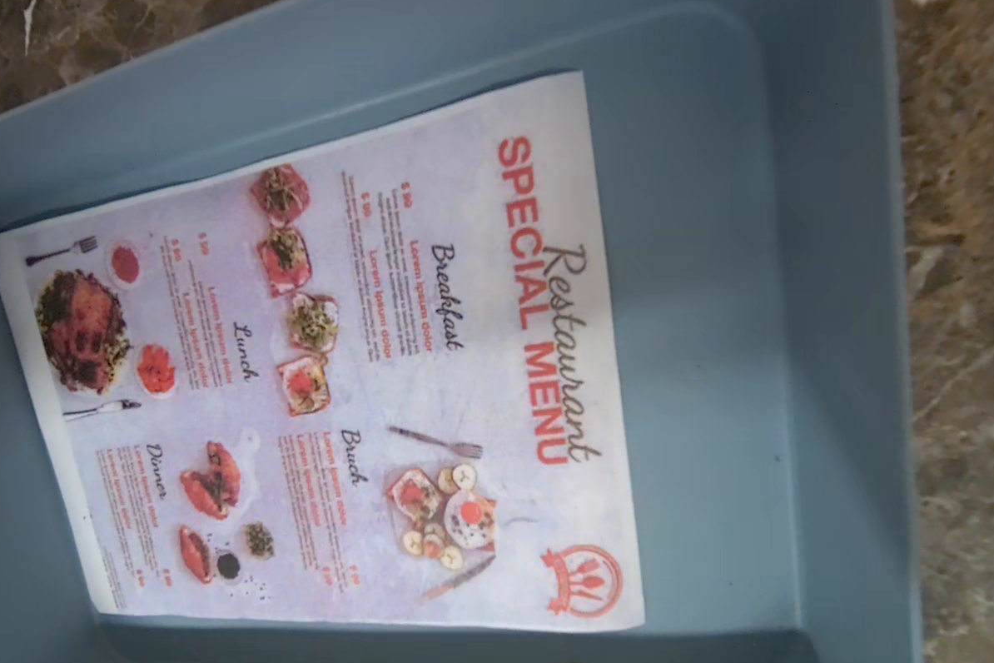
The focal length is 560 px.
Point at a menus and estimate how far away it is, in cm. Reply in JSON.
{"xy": [315, 338], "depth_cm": 17.0}
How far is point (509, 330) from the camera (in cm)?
15.3
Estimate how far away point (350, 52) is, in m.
0.133
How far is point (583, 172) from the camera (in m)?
0.142
